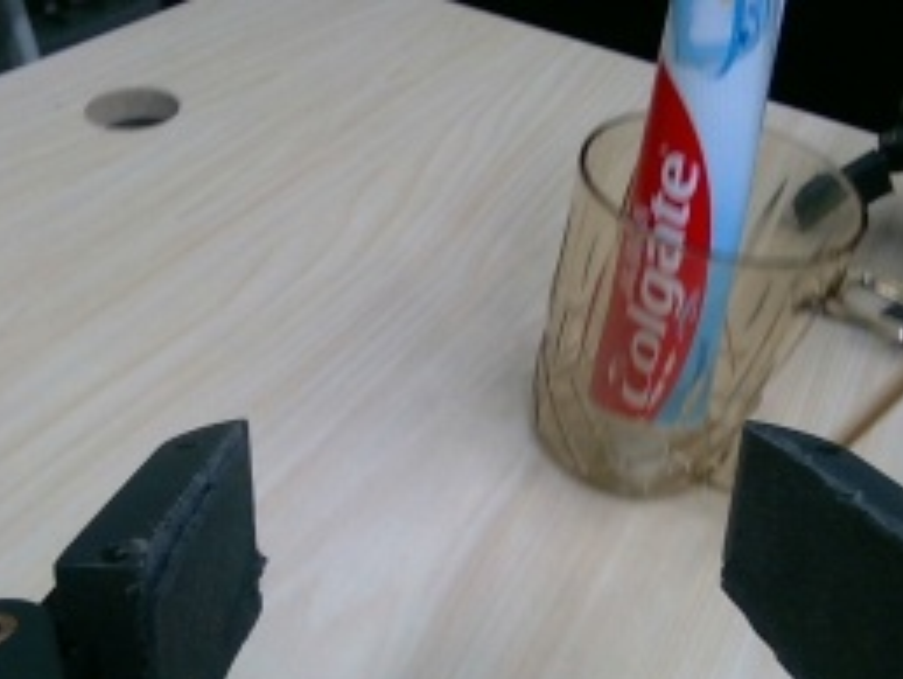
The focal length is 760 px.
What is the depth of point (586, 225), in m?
0.206
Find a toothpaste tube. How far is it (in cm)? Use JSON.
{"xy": [701, 134], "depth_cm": 19.6}
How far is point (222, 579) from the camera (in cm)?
8.6
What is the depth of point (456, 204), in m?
0.366
